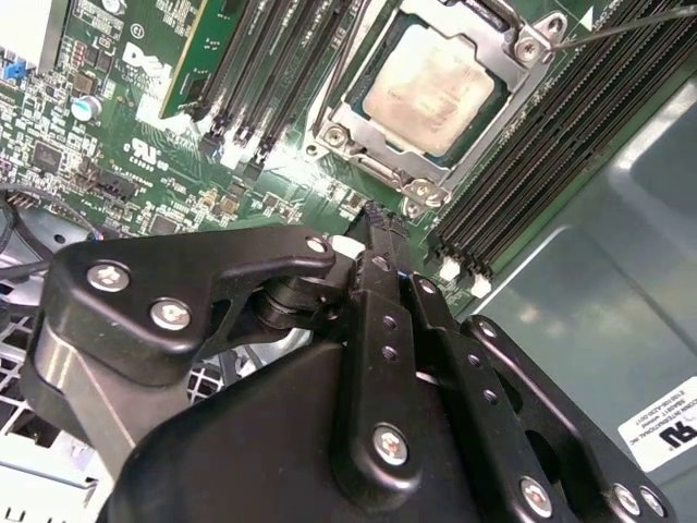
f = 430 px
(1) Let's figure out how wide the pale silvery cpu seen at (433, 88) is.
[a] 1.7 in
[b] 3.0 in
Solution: a
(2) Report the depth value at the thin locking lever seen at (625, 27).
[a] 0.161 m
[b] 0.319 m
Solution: a
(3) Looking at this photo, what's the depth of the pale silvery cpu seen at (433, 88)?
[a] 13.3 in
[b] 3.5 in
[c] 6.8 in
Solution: c
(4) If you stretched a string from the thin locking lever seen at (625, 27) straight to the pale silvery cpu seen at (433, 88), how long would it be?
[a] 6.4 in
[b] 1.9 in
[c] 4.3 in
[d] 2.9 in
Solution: d
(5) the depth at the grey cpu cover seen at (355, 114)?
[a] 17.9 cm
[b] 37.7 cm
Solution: a
